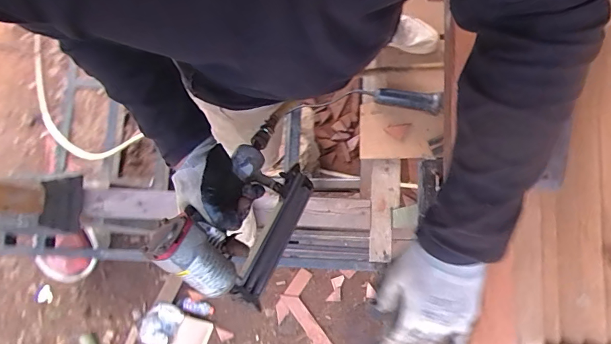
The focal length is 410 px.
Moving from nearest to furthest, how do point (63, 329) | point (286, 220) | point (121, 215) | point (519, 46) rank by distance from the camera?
point (519, 46), point (286, 220), point (121, 215), point (63, 329)

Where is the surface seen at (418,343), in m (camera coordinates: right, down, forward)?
(0.120, 0.183, 0.430)

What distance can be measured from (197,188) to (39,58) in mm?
2073

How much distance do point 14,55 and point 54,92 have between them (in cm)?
28.6

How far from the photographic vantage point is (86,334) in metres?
1.856

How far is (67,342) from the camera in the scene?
1.836 meters

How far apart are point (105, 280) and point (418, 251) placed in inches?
74.96

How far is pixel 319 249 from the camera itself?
1.845 metres

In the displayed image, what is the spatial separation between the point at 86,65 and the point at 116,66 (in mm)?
48

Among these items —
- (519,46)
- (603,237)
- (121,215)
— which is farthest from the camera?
(121,215)

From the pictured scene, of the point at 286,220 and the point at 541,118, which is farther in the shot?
the point at 286,220

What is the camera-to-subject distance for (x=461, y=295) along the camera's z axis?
0.383m

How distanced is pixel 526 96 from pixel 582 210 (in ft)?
0.712

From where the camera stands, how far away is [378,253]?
1.266 metres

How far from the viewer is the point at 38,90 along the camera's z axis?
6.617 feet

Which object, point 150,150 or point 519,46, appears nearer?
point 519,46

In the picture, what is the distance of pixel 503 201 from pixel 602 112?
9.82 inches

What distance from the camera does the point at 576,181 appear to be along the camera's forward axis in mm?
469

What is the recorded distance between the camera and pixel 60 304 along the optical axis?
6.101 feet

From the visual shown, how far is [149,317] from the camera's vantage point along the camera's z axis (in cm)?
177.3

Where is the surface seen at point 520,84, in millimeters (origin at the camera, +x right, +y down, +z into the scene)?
(177, -72, 334)

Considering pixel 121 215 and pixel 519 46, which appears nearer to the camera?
pixel 519 46

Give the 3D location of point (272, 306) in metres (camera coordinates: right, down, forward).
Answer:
(-0.152, 0.620, 1.883)
